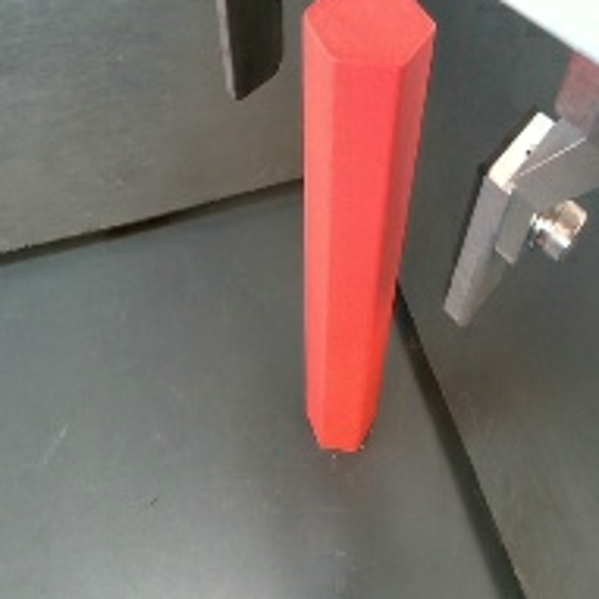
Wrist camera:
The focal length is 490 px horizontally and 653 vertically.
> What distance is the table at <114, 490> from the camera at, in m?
0.220
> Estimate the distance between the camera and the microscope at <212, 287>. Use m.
No microscope in view.
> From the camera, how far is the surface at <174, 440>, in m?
0.231
